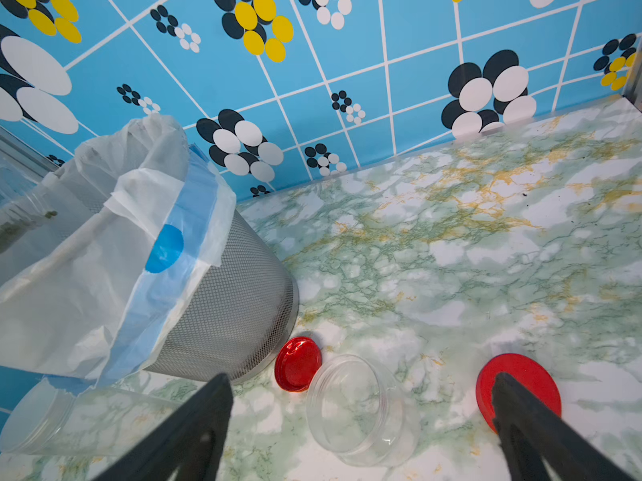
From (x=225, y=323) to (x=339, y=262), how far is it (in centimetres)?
18.9

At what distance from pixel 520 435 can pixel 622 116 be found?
1.817 feet

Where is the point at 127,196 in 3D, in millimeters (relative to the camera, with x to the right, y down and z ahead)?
(-138, -30, 215)

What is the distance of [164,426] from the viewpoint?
0.267 feet

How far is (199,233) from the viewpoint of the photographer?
21.4cm

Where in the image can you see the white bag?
(80,270)

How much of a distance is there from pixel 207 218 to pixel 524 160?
46.0 cm

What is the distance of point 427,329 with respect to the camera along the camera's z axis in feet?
1.053

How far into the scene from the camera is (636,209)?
11.08 inches

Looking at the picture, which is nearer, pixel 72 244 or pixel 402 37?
pixel 72 244

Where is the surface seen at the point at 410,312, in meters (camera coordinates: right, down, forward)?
(0.120, 0.088, 0.341)

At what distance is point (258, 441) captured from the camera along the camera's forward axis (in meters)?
0.342

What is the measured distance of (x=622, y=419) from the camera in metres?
0.204

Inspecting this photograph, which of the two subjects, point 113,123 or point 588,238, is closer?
point 588,238

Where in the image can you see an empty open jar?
(361, 409)

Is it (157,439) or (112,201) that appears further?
(112,201)

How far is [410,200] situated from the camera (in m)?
0.450

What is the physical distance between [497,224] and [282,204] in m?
0.417

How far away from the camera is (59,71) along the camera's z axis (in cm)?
55.2
